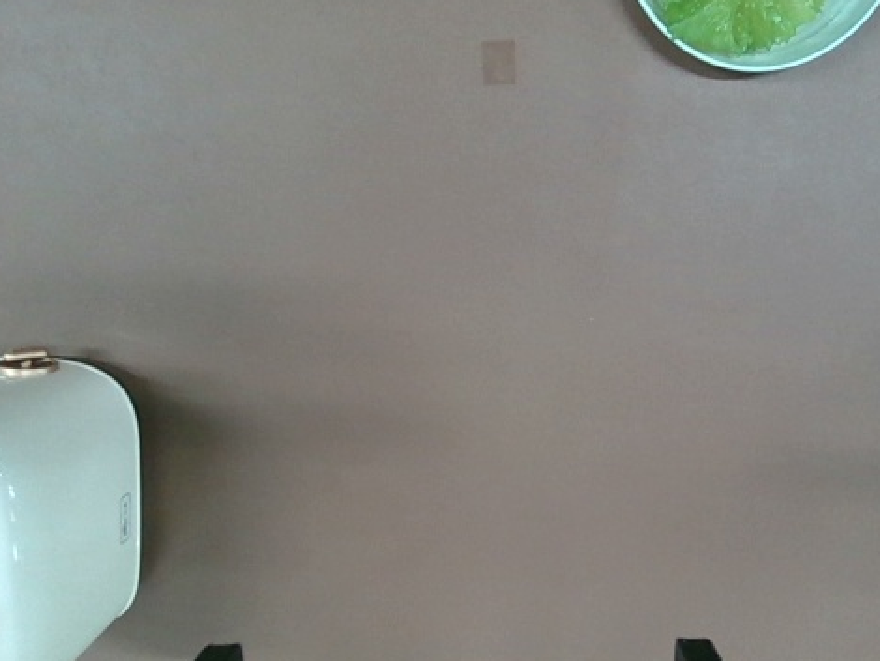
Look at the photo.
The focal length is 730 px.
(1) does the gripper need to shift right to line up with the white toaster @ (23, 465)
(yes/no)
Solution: no
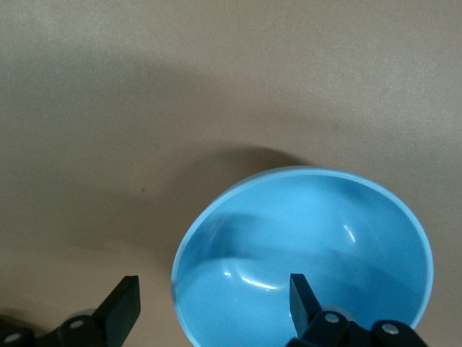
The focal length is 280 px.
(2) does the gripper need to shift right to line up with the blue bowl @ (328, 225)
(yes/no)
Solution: yes
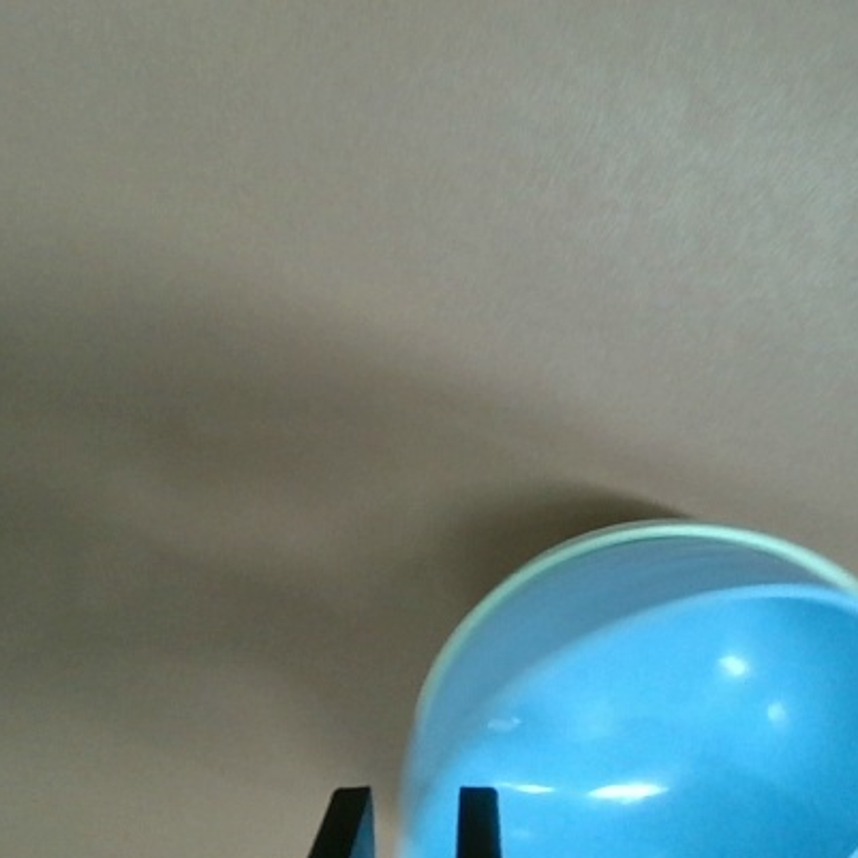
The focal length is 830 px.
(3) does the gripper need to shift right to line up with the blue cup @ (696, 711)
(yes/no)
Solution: yes
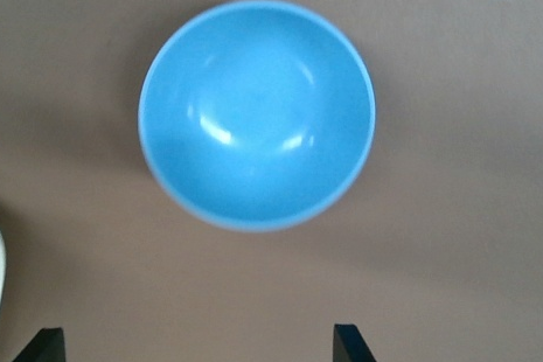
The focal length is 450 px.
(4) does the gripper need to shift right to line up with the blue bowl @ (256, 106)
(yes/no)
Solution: yes
